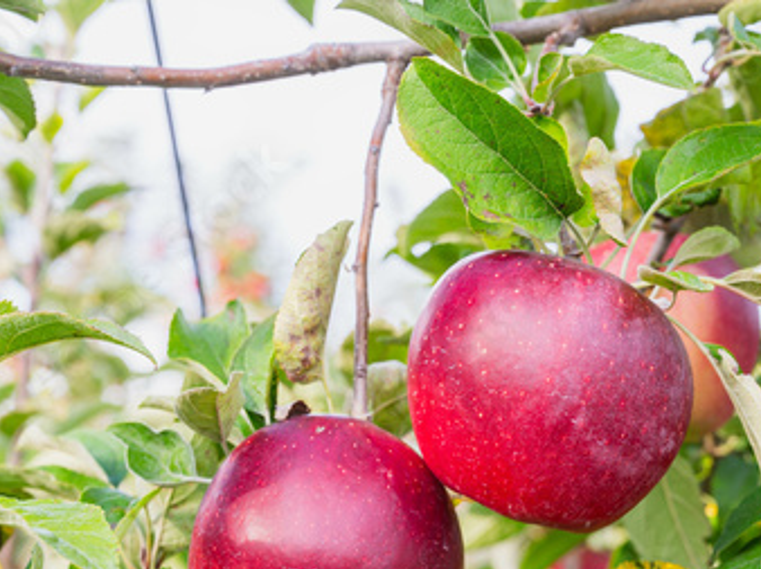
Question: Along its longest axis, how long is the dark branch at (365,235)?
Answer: 10 centimetres

